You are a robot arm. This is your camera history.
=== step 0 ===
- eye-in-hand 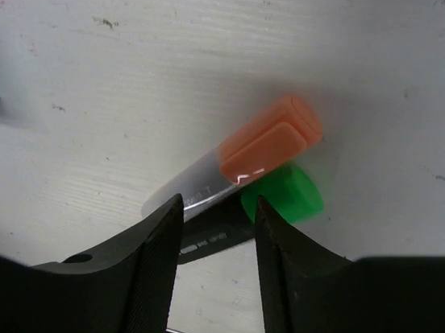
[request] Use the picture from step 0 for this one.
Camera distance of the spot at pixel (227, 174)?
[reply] 14 centimetres.
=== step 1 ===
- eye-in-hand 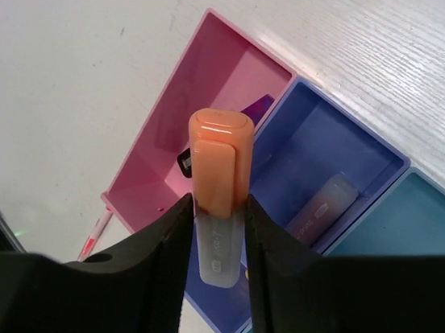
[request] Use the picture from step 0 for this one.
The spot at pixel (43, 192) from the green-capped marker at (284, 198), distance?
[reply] 18 centimetres.
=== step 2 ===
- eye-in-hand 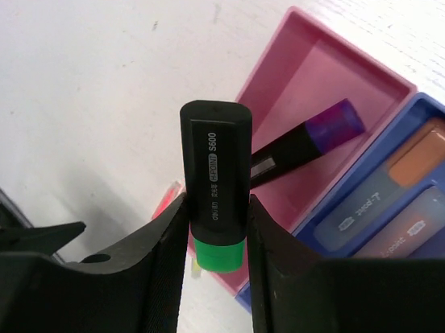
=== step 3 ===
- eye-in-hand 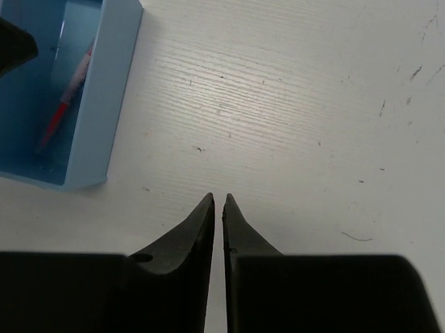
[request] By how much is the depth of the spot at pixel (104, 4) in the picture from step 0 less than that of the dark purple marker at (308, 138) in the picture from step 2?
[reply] 9 centimetres.
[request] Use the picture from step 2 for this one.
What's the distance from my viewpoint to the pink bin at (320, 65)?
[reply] 22 centimetres.
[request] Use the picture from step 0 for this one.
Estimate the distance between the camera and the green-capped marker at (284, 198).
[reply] 14 centimetres.
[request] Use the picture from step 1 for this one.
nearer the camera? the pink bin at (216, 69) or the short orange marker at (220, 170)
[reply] The short orange marker.
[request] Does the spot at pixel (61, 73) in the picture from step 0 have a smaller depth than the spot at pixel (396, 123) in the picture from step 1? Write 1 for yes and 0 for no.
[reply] 1
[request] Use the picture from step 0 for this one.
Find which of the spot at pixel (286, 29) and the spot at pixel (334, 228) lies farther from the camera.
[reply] The spot at pixel (334, 228).
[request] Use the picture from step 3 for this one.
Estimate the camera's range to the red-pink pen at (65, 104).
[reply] 29 centimetres.
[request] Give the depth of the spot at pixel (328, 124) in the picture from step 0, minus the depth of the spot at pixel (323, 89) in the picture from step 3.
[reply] -15 centimetres.
